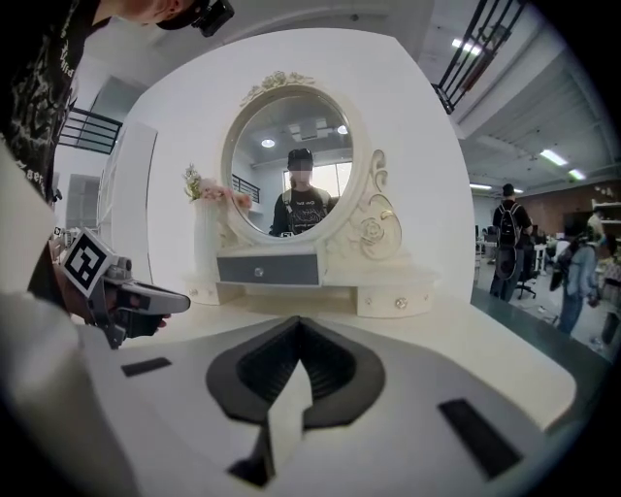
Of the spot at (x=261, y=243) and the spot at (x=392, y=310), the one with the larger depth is the spot at (x=261, y=243).
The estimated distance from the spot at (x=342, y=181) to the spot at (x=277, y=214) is 23.2 cm.
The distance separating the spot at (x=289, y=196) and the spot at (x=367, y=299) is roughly 37.6 cm.
